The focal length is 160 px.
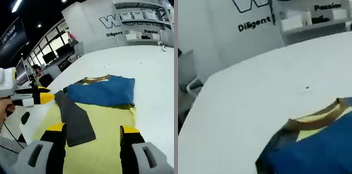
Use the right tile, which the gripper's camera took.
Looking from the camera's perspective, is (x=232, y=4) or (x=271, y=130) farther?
(x=232, y=4)

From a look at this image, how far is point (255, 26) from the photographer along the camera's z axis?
2502 millimetres

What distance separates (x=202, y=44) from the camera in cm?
237.3

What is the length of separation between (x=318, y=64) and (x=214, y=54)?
2.25 meters

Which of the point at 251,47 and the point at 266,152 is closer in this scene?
the point at 266,152

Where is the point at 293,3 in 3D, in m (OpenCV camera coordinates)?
(0.352, -1.390, 2.378)

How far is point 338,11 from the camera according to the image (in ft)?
6.56

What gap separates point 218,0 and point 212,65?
1047mm

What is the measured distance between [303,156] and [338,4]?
2949 millimetres

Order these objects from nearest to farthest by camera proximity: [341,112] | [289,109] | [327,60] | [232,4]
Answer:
[341,112], [289,109], [327,60], [232,4]

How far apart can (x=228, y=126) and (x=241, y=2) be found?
7.920ft

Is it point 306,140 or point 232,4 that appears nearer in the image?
point 306,140

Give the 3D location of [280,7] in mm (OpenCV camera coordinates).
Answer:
(141, -1297, 2390)

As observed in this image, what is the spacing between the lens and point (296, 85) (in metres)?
0.48

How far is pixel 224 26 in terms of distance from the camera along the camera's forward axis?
2415 millimetres

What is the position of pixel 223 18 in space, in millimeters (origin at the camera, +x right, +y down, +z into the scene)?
(-757, -1068, 2368)

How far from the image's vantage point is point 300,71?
569 mm

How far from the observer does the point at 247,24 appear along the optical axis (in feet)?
8.11

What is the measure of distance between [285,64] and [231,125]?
14.91 inches

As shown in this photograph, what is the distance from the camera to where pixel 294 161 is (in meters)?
0.22

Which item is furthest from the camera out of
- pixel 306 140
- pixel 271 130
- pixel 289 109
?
pixel 289 109

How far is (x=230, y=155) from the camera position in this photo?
1.059ft

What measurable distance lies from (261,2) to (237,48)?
81.6 cm
